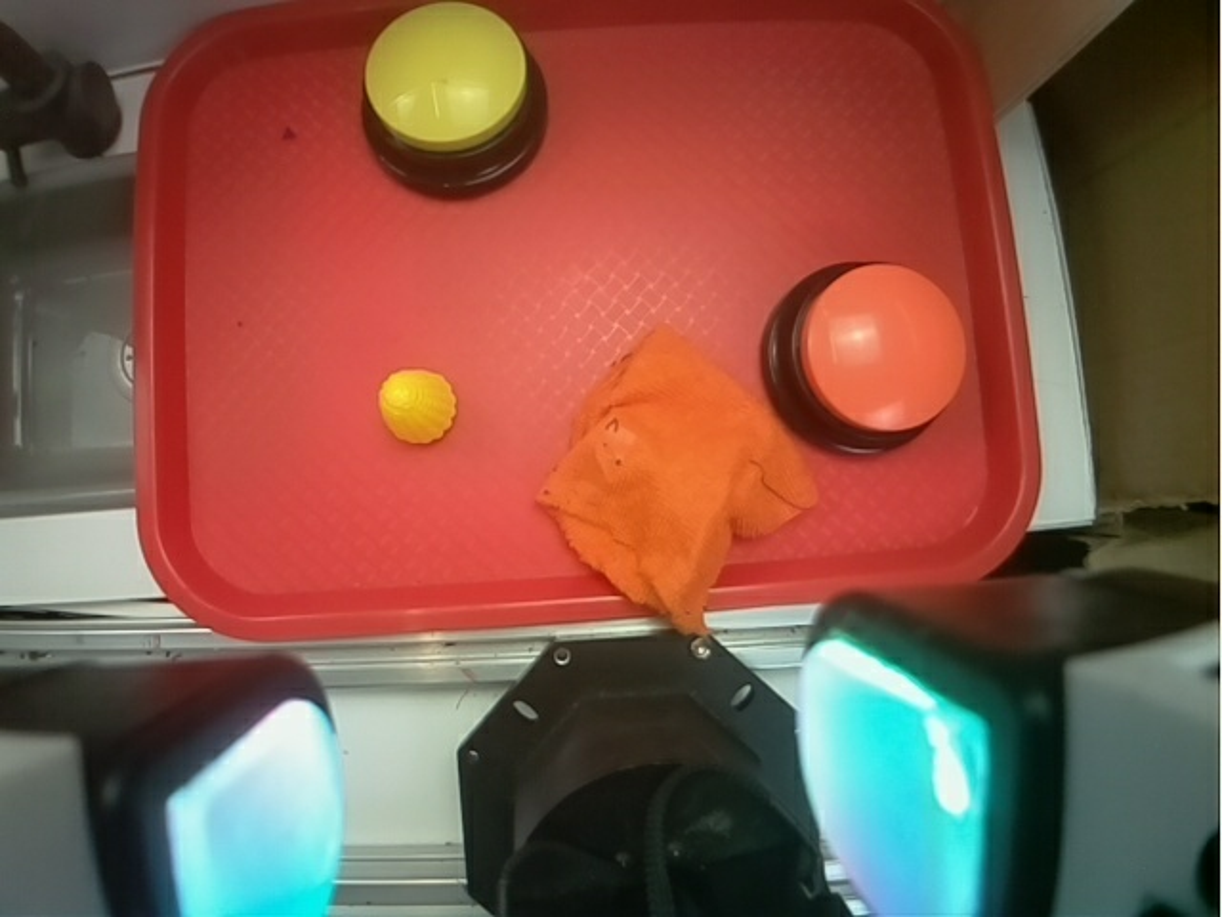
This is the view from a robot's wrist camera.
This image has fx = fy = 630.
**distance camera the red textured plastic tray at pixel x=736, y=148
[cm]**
About 29.7 cm from the camera.

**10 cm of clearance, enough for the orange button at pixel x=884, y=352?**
yes

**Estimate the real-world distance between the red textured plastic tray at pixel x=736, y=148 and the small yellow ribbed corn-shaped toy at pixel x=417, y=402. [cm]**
Roughly 19.4 cm.

